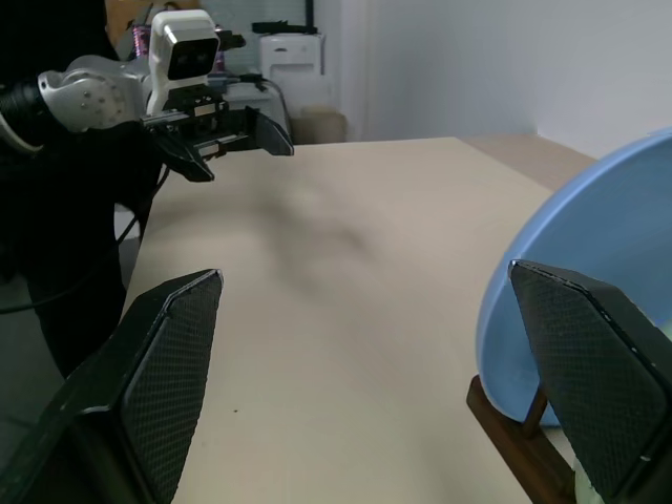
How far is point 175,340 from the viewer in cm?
7.3

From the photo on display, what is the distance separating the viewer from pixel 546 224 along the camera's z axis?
167 millimetres

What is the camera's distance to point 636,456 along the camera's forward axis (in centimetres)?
6.1

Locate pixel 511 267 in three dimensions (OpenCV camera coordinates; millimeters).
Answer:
(46, 4, 104)

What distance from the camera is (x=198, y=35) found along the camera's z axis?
0.314 meters

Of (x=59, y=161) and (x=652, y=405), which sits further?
(x=59, y=161)

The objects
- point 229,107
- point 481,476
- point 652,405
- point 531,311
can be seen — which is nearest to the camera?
point 652,405

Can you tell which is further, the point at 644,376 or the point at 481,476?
the point at 481,476

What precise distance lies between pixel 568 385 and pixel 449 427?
0.705 feet

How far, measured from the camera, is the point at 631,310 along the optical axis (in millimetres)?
70

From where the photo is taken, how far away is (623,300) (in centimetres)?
7.2

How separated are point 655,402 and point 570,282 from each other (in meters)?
0.025

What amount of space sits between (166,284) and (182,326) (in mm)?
10

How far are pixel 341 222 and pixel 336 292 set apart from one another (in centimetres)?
14.4

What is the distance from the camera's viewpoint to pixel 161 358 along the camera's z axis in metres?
0.067

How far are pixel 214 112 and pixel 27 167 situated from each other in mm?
218

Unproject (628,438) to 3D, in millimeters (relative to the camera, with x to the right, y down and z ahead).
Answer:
(46, 29, 63)

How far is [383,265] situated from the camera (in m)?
0.431

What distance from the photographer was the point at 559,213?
0.544 feet

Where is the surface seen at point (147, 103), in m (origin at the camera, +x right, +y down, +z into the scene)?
(-0.166, -0.135, 0.374)

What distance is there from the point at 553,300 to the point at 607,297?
12mm

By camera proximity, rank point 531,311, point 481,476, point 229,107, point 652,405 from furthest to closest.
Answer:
1. point 229,107
2. point 481,476
3. point 531,311
4. point 652,405

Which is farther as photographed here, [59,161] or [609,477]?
[59,161]
